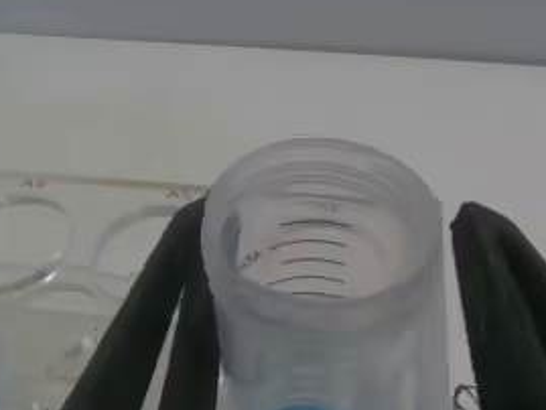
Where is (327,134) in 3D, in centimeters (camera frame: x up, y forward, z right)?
(3.0, 29.1, 2.4)

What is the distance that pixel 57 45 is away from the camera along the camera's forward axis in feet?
1.135

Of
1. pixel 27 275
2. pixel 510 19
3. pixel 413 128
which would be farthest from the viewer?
pixel 510 19

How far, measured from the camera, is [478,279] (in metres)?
0.103

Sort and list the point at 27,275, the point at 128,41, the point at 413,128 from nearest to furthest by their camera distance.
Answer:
the point at 27,275
the point at 413,128
the point at 128,41

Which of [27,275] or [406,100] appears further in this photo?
[406,100]

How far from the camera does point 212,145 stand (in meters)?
0.287

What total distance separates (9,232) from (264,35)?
0.516ft

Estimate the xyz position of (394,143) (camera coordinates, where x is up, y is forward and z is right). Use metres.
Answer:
(0.026, 0.284, 0.052)

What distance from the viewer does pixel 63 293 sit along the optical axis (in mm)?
231

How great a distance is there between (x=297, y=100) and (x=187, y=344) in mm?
228

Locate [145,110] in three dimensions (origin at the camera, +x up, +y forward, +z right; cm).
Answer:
(4.3, 30.6, -5.8)

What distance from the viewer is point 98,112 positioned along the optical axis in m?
0.306

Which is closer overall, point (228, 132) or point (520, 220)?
point (520, 220)

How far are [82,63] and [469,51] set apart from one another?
19.1 centimetres

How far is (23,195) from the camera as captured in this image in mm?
269

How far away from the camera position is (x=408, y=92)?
31.1 cm

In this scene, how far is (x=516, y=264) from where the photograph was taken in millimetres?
99

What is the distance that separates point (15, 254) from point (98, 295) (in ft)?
0.134

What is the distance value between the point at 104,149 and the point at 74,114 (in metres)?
0.031

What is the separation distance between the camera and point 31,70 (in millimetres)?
334

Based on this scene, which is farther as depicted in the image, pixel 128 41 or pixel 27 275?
pixel 128 41

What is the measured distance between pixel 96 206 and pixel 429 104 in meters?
0.154
